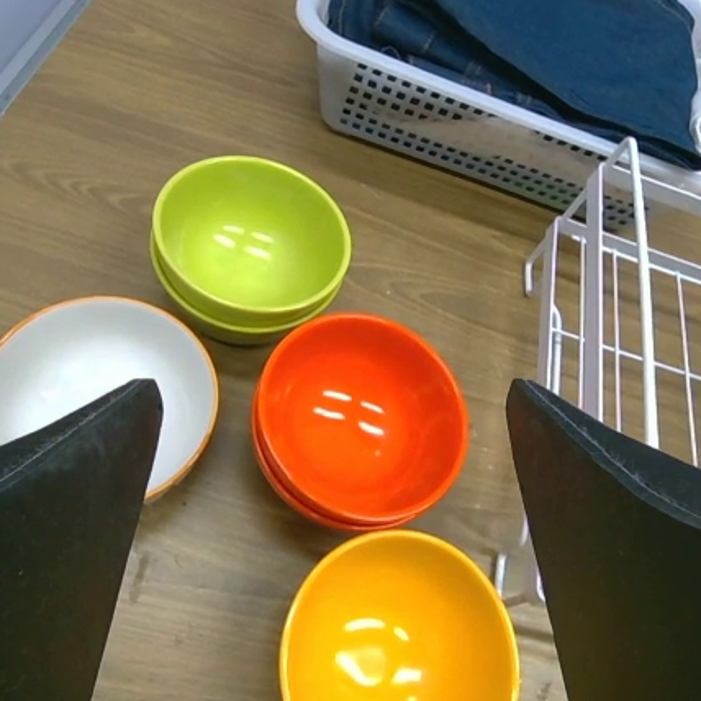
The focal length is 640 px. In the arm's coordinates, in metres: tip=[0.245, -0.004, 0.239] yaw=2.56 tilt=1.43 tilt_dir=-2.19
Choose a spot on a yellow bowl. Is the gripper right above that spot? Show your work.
Yellow bowl: at (397, 619)
Spot straight below the gripper: (230, 569)
Error right in the image: about 0.082 m
Error up in the image: about -0.025 m
Image right, in the arm's axes = (cos(yaw), sin(yaw)) = (cos(2.56), sin(2.56)) = (-0.836, 0.549)
Image up, in the arm's axes = (-sin(yaw), cos(yaw)) = (-0.549, -0.836)
Move = error right * image right + error up * image up = 0.082 * (-0.836, 0.549) + (-0.025) * (-0.549, -0.836) = (-0.055, 0.066) m
Target = tip + move = (0.245, -0.004) + (-0.055, 0.066) = (0.190, 0.062) m
Distance to move = sqrt((-0.055)^2 + 0.066^2) = 0.086 m
Lined up (within 0.02 m)? 0.086 >= 0.02, so no
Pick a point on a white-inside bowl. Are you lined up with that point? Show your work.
White-inside bowl: at (84, 348)
Spot straight below the gripper: (230, 569)
Error right in the image: about -0.090 m
Error up in the image: about 0.098 m
Image right, in the arm's axes = (cos(yaw), sin(yaw)) = (cos(2.56), sin(2.56)) = (-0.836, 0.549)
Image up, in the arm's axes = (-sin(yaw), cos(yaw)) = (-0.549, -0.836)
Move = error right * image right + error up * image up = -0.090 * (-0.836, 0.549) + 0.098 * (-0.549, -0.836) = (0.021, -0.131) m
Target = tip + move = (0.245, -0.004) + (0.021, -0.131) = (0.266, -0.135) m
Distance to move = sqrt(0.021^2 + (-0.131)^2) = 0.133 m
Lined up (within 0.02 m)? 0.133 >= 0.02, so no
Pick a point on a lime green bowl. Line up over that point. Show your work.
Lime green bowl: at (251, 238)
Spot straight below the gripper: (230, 569)
Error right in the image: about -0.010 m (measured in the arm's xy plane; from this camera angle, the point appears right of the landing spot)
Error up in the image: about 0.184 m
Image right, in the arm's axes = (cos(yaw), sin(yaw)) = (cos(2.56), sin(2.56)) = (-0.836, 0.549)
Image up, in the arm's axes = (-sin(yaw), cos(yaw)) = (-0.549, -0.836)
Move = error right * image right + error up * image up = -0.010 * (-0.836, 0.549) + 0.184 * (-0.549, -0.836) = (-0.093, -0.159) m
Target = tip + move = (0.245, -0.004) + (-0.093, -0.159) = (0.152, -0.163) m
Distance to move = sqrt((-0.093)^2 + (-0.159)^2) = 0.184 m
Lined up already (within 0.02 m)? 0.184 >= 0.02, so no
